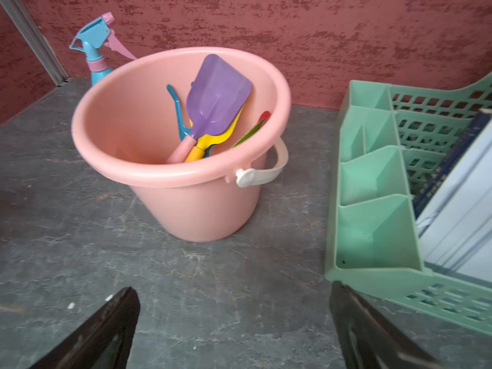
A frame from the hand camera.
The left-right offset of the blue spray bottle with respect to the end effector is 22.4 centimeters to the left.
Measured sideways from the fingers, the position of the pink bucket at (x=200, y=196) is 3.1 centimeters to the left.
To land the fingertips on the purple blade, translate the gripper 1.5 centimeters to the left, 6.7 centimeters up and 23.3 centimeters forward.
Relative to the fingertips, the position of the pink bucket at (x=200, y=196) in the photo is higher.
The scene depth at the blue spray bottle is 33.9 centimeters.
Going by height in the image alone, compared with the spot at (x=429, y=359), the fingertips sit higher.
